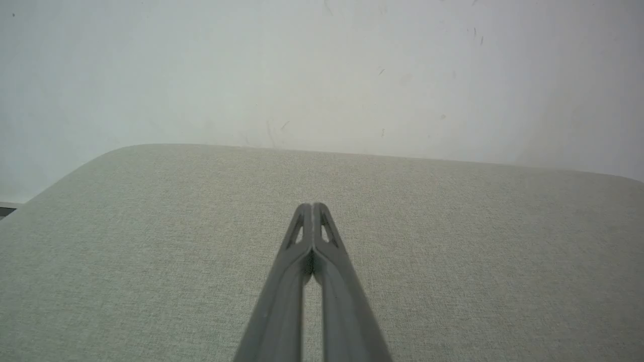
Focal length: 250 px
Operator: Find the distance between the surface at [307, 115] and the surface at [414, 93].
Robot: Approximately 23.9 cm.
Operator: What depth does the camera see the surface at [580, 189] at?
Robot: Approximately 37.8 cm.
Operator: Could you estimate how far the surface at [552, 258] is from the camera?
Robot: Approximately 24.4 cm.
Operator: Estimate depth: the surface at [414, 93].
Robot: Approximately 52.7 cm.
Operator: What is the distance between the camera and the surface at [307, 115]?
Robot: Approximately 56.8 cm.
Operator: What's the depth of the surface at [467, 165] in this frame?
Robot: Approximately 42.4 cm.
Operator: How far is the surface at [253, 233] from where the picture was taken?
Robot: Approximately 25.3 cm.
